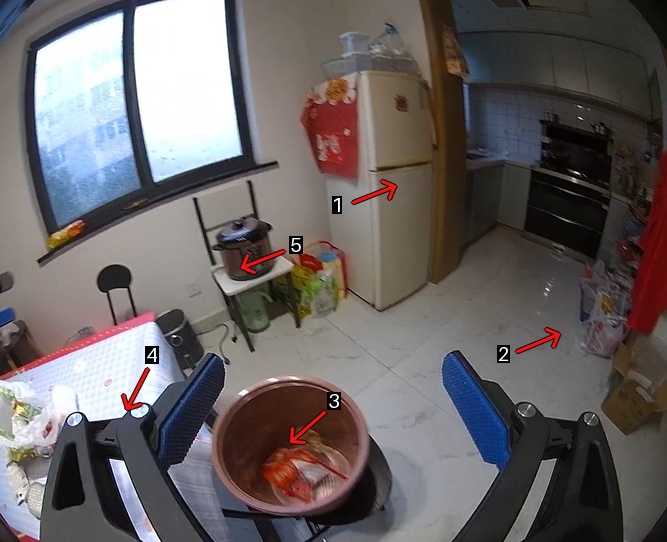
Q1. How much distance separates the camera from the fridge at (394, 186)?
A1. 1.33m

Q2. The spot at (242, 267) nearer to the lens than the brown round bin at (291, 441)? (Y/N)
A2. N

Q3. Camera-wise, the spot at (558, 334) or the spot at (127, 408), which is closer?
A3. the spot at (127, 408)

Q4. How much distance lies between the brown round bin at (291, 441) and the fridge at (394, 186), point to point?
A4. 1.23m

